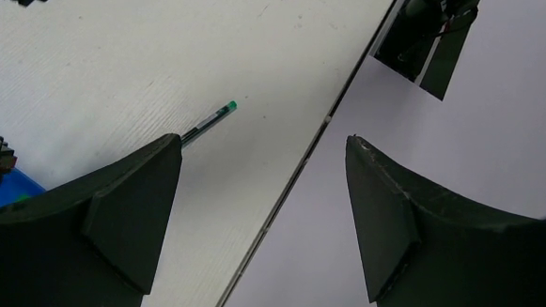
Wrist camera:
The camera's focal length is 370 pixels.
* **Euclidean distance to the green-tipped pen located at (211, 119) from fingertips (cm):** 30.8
